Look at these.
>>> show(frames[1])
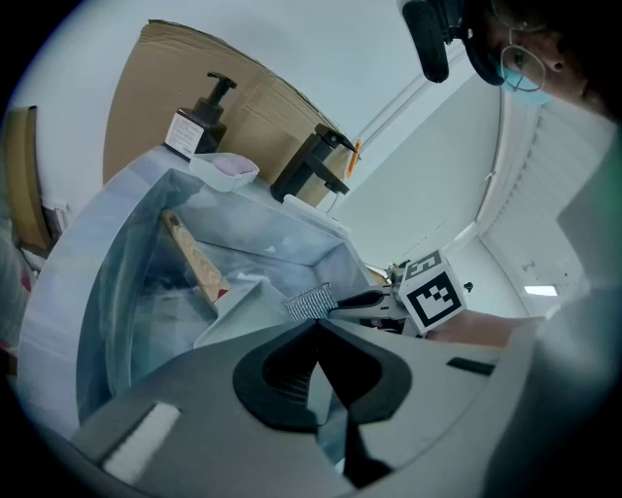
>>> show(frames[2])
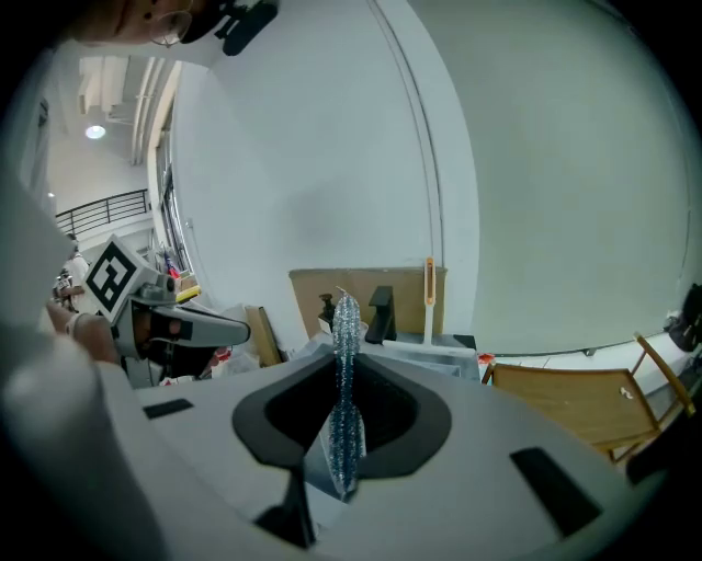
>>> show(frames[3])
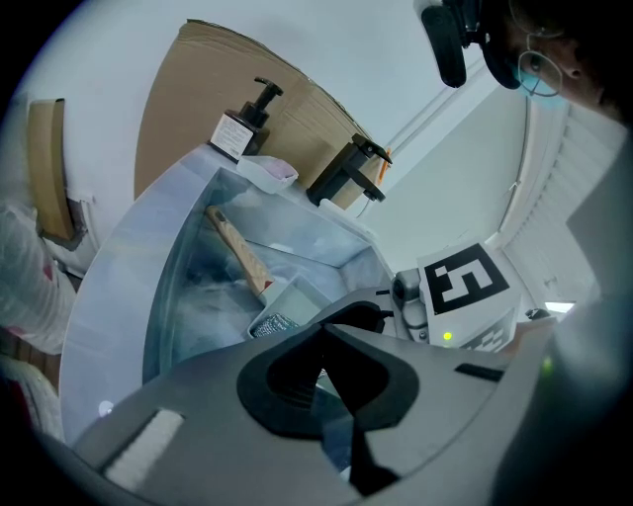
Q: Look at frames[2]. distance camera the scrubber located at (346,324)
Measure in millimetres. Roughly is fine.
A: Depth: 113mm.
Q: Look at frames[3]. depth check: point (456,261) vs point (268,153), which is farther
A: That would be point (268,153).
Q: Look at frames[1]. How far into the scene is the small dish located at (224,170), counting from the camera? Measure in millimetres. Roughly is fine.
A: 181mm or so.
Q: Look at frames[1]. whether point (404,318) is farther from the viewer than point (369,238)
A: nope
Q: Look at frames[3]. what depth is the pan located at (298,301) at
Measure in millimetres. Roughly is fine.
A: It's about 291mm away.
